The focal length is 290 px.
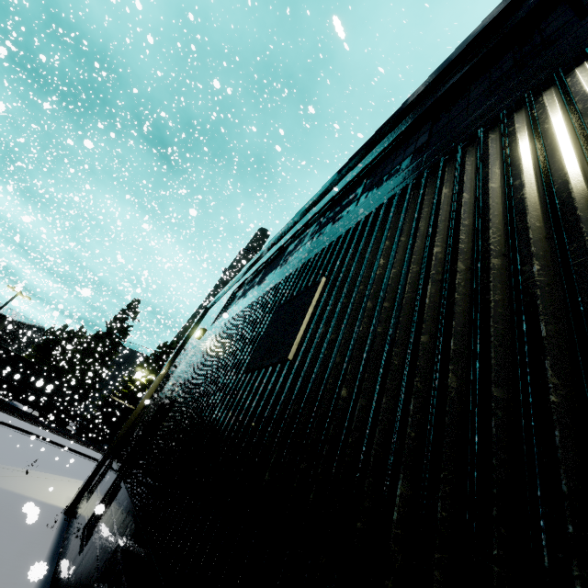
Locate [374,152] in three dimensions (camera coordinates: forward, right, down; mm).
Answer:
(5016, 1371, -2422)

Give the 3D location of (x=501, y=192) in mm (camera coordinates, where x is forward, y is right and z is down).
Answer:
(1641, 1156, -567)

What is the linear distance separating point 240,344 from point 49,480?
12.4 metres

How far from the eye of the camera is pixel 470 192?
189 cm

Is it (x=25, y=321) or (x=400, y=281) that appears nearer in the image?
(x=400, y=281)

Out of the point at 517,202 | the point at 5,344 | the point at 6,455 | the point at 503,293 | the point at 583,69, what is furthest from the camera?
the point at 5,344

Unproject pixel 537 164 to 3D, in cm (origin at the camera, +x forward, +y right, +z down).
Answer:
(154, 127, -67)

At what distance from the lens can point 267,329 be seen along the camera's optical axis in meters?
3.61

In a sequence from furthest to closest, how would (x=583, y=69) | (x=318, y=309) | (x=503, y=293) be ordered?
(x=318, y=309), (x=583, y=69), (x=503, y=293)

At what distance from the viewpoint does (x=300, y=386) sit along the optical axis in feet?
7.04

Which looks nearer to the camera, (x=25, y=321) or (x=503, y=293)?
(x=503, y=293)

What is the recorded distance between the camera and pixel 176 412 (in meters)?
5.18

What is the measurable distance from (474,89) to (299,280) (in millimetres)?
3002

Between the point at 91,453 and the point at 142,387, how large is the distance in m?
16.5

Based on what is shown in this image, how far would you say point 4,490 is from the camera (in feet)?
26.4

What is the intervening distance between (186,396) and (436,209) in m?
4.99

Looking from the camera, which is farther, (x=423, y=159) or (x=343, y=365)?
(x=423, y=159)

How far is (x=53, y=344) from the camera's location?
125 ft

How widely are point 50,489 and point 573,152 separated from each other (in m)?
9.51

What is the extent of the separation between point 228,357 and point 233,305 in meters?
4.22

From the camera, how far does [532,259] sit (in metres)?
1.22

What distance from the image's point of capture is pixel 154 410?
759 centimetres

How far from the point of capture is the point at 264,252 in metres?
8.52
